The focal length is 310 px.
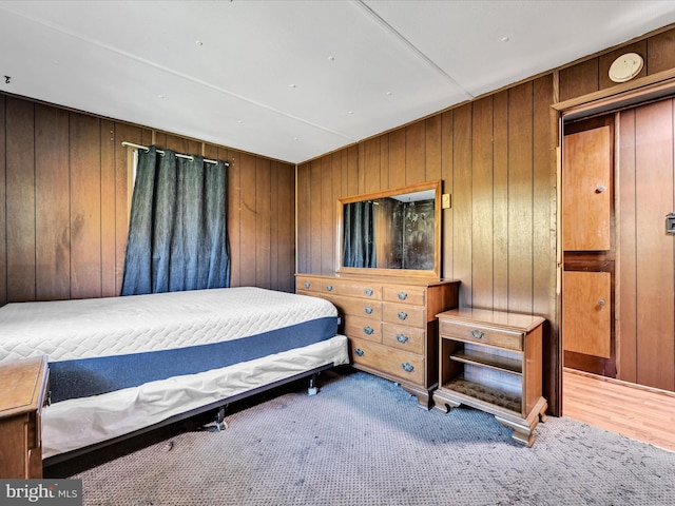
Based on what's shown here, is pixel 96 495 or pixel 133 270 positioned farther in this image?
pixel 133 270

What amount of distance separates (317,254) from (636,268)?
10.4ft

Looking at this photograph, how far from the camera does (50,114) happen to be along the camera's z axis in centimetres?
262

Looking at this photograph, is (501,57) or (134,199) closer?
(501,57)

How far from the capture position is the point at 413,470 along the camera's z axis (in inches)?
63.9

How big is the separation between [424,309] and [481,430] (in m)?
0.85

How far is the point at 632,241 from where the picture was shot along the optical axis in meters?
2.67

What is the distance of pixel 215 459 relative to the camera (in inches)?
67.6

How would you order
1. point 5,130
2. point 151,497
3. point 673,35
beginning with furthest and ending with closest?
point 5,130 → point 673,35 → point 151,497

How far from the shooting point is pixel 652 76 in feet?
5.94

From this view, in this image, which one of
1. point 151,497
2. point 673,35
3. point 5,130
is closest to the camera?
point 151,497

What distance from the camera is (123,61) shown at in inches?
79.9

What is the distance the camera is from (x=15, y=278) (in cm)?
250

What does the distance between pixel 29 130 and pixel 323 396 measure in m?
3.28

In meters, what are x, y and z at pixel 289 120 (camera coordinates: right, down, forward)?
(-0.47, -1.29, 2.99)

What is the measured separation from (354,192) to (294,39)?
6.21 ft

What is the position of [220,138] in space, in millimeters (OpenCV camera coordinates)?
(-1298, -1274, 3414)

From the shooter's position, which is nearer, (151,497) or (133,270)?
(151,497)

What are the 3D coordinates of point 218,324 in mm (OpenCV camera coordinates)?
(-795, 477, 2055)

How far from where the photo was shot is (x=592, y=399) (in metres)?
2.45

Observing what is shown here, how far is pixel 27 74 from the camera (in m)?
2.16

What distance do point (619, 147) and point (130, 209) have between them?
455 centimetres

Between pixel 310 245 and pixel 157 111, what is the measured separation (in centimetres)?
222
